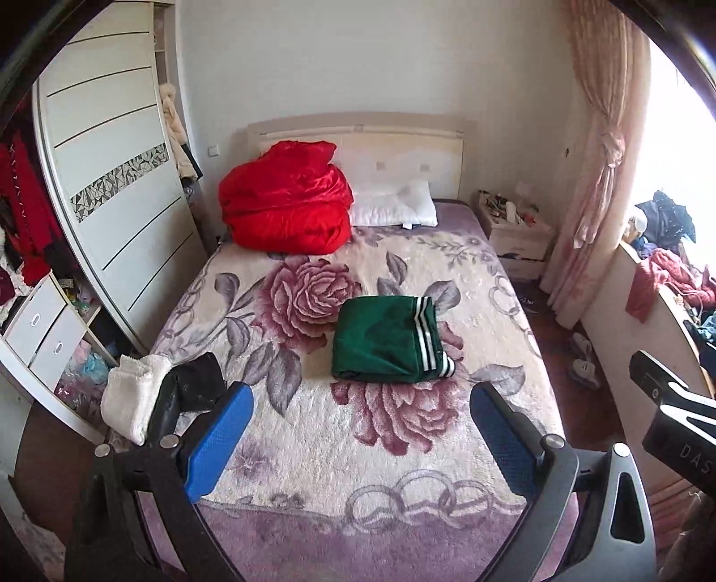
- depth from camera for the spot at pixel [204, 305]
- 110.0 centimeters.
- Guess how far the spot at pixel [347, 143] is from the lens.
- 158.9 centimeters.
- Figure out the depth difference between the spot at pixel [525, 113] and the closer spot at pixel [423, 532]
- 78.5 centimeters.
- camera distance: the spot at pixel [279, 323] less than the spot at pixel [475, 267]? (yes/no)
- Yes.
